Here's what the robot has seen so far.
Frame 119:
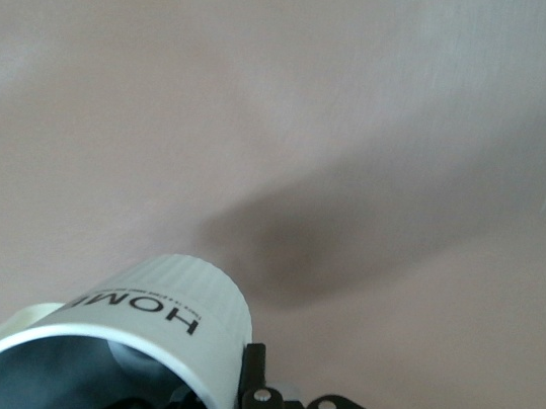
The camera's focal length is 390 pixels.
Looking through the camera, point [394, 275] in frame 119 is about 10.1 inches away.
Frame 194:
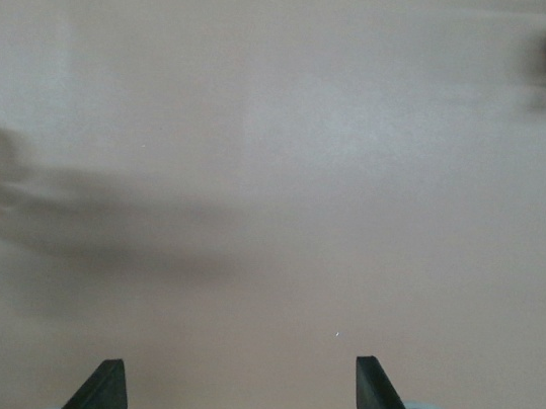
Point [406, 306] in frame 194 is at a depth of 25.3 inches.
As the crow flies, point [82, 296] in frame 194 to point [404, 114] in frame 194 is 23.8 inches.
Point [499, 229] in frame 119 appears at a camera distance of 9.5 inches.
